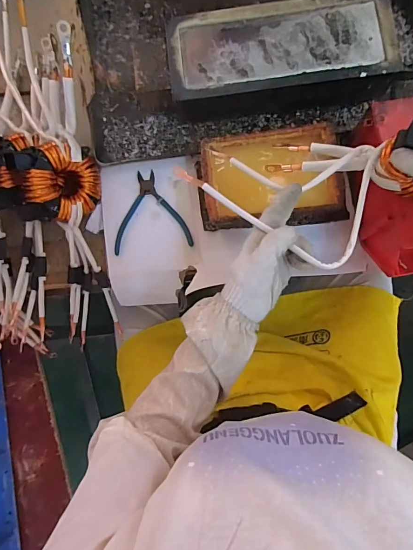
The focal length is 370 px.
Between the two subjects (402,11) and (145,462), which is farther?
(402,11)

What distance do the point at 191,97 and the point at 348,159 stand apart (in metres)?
0.253

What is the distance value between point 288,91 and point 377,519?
1.893ft

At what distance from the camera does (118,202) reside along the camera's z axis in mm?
611

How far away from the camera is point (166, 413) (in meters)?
0.388

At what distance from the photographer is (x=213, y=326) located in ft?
1.296

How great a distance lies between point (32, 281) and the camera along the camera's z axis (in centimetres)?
59.2

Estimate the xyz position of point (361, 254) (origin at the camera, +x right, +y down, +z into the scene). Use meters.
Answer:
(0.237, -0.033, 0.553)

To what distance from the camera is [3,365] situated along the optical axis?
0.722 m

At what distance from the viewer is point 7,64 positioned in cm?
61.7

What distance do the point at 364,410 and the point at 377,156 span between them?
0.358m

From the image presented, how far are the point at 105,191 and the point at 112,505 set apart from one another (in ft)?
1.556

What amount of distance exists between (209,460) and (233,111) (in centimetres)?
53.5

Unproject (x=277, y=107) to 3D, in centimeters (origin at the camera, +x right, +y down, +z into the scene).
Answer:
(11.9, -28.4, 60.2)

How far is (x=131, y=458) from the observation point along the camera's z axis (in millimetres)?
320

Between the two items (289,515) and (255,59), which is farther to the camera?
(255,59)

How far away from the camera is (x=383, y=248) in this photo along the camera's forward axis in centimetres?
51.1

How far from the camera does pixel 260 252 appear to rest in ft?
1.268

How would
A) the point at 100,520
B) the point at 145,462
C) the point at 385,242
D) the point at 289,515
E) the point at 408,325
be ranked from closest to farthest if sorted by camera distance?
the point at 289,515 < the point at 100,520 < the point at 145,462 < the point at 385,242 < the point at 408,325

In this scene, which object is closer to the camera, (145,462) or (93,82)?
(145,462)

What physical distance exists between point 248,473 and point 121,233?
43.8 centimetres

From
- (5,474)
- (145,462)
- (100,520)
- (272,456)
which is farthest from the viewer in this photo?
(5,474)

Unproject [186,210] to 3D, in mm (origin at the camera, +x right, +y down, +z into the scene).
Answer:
(-32, -108, 602)
